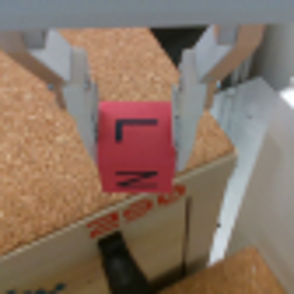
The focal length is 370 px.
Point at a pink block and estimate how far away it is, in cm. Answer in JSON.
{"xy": [138, 152], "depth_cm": 18.5}
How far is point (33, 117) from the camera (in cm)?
30.3
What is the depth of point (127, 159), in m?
0.185
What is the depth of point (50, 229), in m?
0.247
